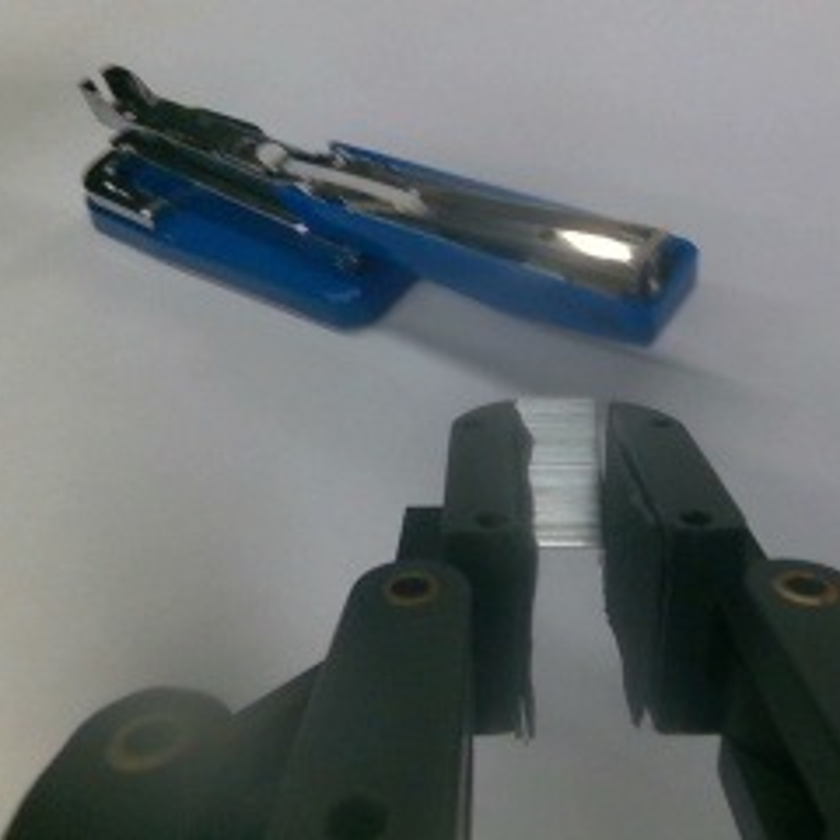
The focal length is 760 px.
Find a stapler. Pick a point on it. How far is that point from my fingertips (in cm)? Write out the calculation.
Where the fingertips would meet: pixel (552, 463), depth ≈ 11.2 cm
Stapler: pixel (316, 229), depth ≈ 20.9 cm
Forward = object depth - fingertip depth = 20.9 - 11.2 = 9.7 cm
Right of the fingertips ≈ -5.7 cm
Down from the fingertips ≈ -5.9 cm
Total distance = √(forward² + right² + down²) = √(9.7² + (-5.7)² + (-5.9)²) = 12.7 cm
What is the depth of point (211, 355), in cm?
21.6
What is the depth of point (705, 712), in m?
0.08
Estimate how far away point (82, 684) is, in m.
0.16
